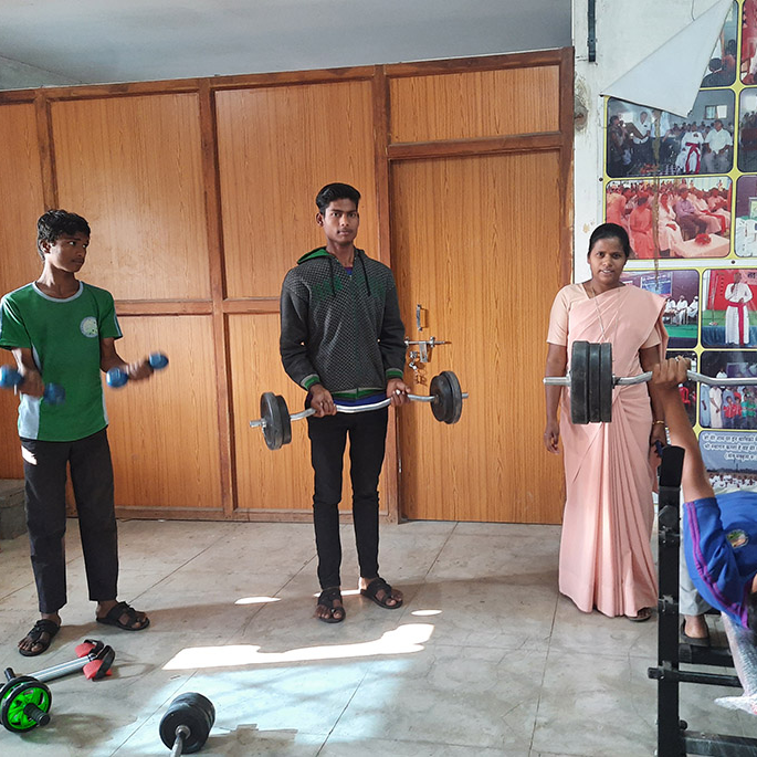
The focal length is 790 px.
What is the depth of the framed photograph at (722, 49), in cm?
360.5
